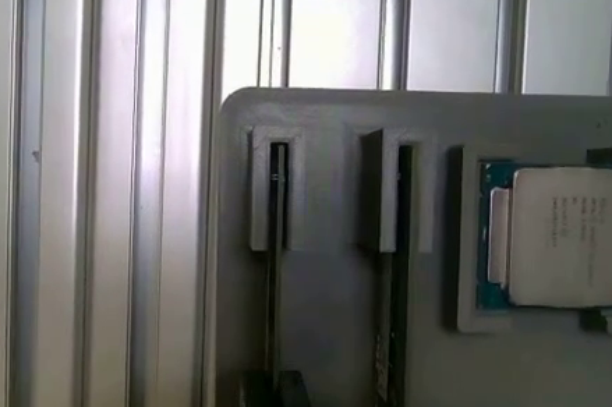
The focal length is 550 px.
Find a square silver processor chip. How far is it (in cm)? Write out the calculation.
Position in the image: (572, 213)
Opposite edges: (568, 307), (573, 168)
Span in the image = √((573 − 568)² + (307 − 168)²) = 139 px
Real span ≈ 4.2 cm
Depth = focal length × real span ÷ span in the image = 550 × 4.2 ÷ 139 = 16.6 cm
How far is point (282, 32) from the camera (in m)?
0.182
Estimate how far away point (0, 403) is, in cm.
18.2
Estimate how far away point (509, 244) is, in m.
0.165
